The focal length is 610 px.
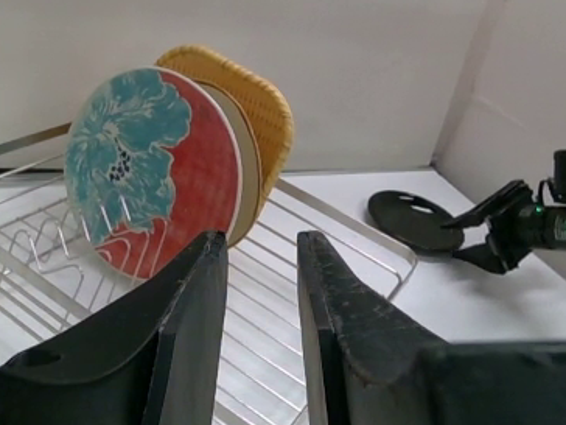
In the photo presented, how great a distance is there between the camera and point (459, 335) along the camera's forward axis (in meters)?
0.731

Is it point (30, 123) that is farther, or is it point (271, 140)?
point (30, 123)

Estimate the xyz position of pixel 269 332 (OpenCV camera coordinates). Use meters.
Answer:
(-0.014, 0.124, 0.646)

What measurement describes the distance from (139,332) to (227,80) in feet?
1.942

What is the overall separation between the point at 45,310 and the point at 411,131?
0.731 m

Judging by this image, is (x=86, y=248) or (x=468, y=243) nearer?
(x=86, y=248)

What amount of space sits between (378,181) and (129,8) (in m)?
0.496

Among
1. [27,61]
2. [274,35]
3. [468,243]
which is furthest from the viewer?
[468,243]

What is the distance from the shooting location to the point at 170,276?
11.1 cm

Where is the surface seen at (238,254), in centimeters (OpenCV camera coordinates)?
(-5.3, 5.0, 74.1)

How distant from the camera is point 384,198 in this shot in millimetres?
933

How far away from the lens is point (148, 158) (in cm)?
60.9

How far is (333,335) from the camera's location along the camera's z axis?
0.083 m

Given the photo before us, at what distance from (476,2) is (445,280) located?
0.486 m

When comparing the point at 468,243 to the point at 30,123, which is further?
the point at 468,243

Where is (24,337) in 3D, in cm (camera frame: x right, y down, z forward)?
(-23.2, 11.1, 55.1)

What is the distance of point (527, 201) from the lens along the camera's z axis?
2.605 feet

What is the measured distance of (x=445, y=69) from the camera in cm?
104.5

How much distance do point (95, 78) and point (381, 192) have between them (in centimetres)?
45.4

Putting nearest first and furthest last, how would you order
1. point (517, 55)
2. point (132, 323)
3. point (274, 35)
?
point (132, 323) < point (274, 35) < point (517, 55)

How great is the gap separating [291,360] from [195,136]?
0.243 metres

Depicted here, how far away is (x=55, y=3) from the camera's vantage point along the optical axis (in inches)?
26.36

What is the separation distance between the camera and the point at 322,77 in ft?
3.019
